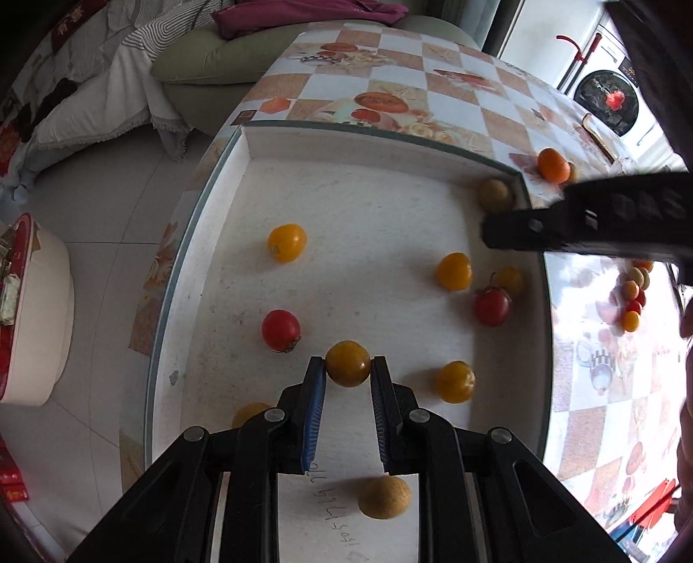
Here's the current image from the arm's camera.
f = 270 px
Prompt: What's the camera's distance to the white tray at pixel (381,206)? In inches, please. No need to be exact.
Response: approximately 7 inches

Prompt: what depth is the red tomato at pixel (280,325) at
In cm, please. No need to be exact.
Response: approximately 13 centimeters

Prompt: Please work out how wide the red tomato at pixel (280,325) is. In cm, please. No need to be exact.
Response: approximately 2 centimeters

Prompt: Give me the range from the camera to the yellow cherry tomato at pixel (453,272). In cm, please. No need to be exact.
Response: approximately 14 centimeters

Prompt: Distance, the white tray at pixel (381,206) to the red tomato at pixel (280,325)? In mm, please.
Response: approximately 102 millimeters

